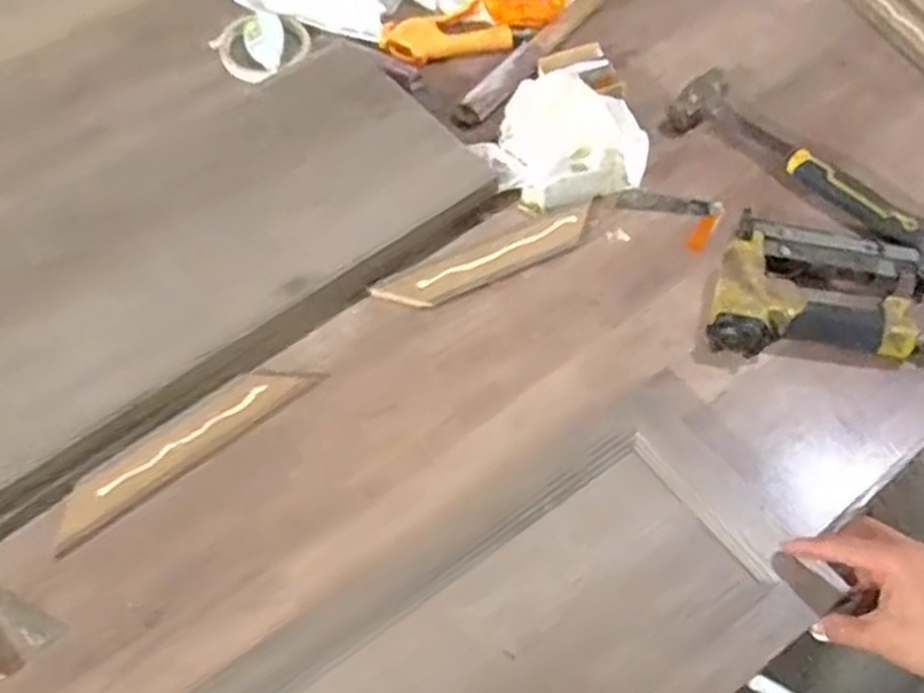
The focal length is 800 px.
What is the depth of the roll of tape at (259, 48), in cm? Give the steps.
Endpoints: (225, 71), (298, 21)
Physical size: about 9.2 cm
Apparent size = sqrt((298 - 225)^2 + (71 - 21)^2) = 88 px
Distance from the camera = focal length * physical size / apparent size = 800 * 9.2 / 88 = 83.6 cm
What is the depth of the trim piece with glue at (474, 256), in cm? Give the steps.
Endpoints: (376, 297), (596, 202)
Physical size: about 22.1 cm
Apparent size = sqrt((596 - 376)^2 + (297 - 202)^2) = 240 px
Distance from the camera = focal length * physical size / apparent size = 800 * 22.1 / 240 = 73.7 cm
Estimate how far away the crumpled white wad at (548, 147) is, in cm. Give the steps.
Endpoints: (517, 88), (638, 187)
Physical size: about 15.1 cm
Apparent size = sqrt((638 - 517)^2 + (187 - 88)^2) = 156 px
Distance from the camera = focal length * physical size / apparent size = 800 * 15.1 / 156 = 77.4 cm
